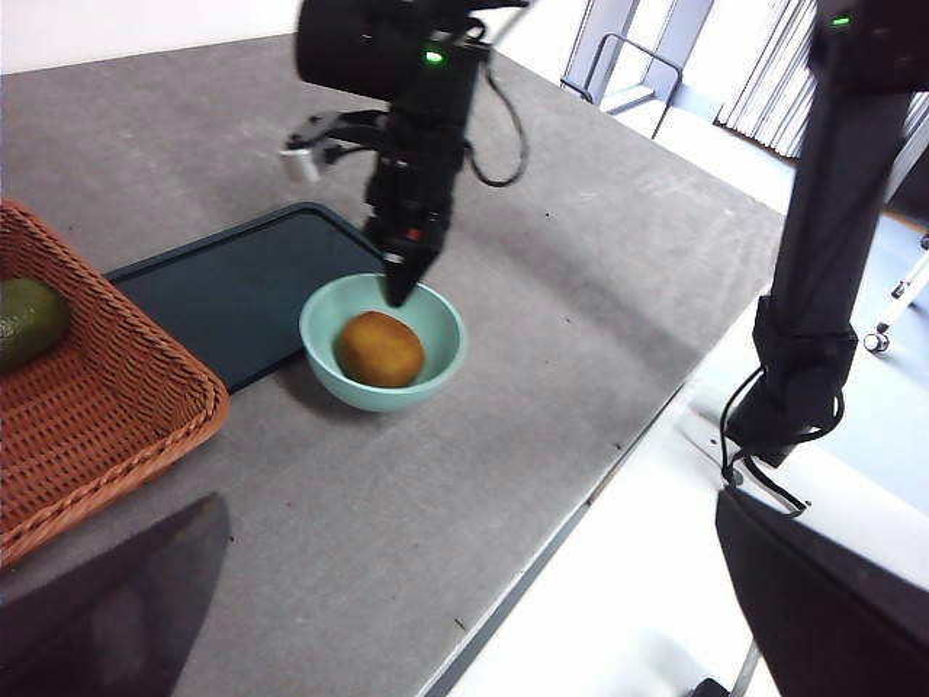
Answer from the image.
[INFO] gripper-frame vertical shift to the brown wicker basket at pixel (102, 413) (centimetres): down: 13.2
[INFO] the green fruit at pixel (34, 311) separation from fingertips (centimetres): 44.7
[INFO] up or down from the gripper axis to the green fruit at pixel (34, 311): down
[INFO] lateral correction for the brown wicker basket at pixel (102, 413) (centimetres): left: 26.0
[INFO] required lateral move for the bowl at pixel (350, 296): left
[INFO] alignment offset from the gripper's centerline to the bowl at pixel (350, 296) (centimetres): left: 10.5; down: 8.0
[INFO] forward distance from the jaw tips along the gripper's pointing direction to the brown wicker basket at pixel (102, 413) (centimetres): 31.1
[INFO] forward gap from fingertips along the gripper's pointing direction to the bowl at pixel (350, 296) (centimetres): 42.4
